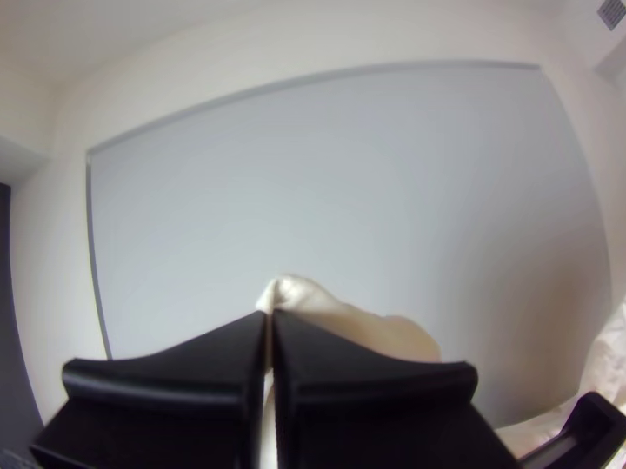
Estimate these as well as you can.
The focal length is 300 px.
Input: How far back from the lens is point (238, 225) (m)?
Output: Close to 0.774 m.
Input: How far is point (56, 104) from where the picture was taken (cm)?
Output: I'd say 86.1 cm.
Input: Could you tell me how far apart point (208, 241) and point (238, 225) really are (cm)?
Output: Just about 9.5 cm.
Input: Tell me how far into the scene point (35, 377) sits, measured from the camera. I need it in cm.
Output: Somewhere near 71.8 cm.
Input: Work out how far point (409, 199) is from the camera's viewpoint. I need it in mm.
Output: Depth: 761 mm.
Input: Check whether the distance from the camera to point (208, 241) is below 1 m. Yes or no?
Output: Yes.
